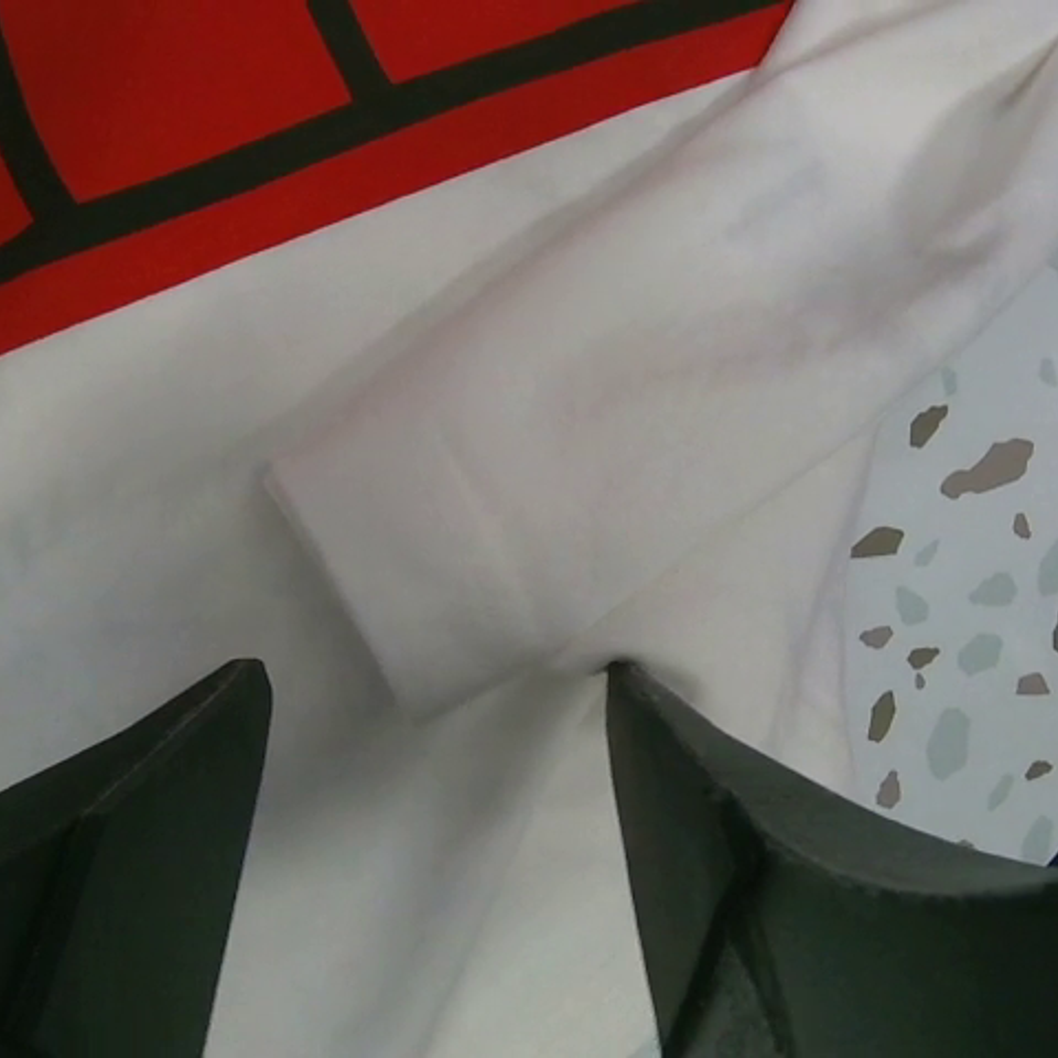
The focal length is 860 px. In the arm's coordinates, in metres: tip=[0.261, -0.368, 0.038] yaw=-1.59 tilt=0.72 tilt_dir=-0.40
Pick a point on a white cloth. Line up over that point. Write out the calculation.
White cloth: at (5, 563)
Spot straight below the gripper: (434, 678)
Offset right in the image ≈ -0.068 m
Offset up in the image ≈ 0.019 m
Image right, in the arm's axes = (cos(yaw), sin(yaw)) = (cos(-1.59), sin(-1.59)) = (-0.019, -1.000)
Image up, in the arm's axes = (-sin(yaw), cos(yaw)) = (1.000, -0.019)
Move = offset right × image right + offset up × image up = -0.068 × (-0.019, -1.000) + 0.019 × (1.000, -0.019) = (0.020, 0.068) m
Target = tip + move = (0.261, -0.368) + (0.020, 0.068) = (0.281, -0.300) m
Distance to move = √(0.020² + 0.068²) = 0.071 m
Lined up to begin with (within 0.02 m)? 0.071 ≥ 0.02, so no
